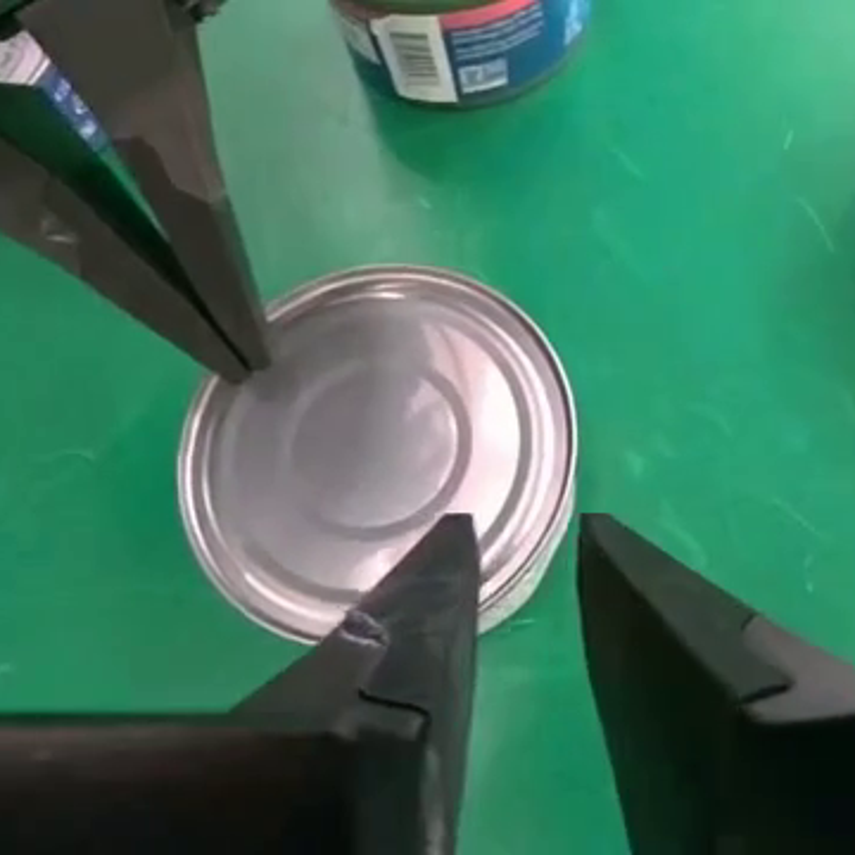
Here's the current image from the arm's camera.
By how much, and which way, is the silver-lidded round tin seen at <374, 452> off to the side of the gripper? In mm, please. Positive means right.
-30
Along the gripper's pointing direction, would the silver-lidded round tin seen at <374, 452> lie beyond a 30mm advance? Write 1 for yes and 0 for no.
1
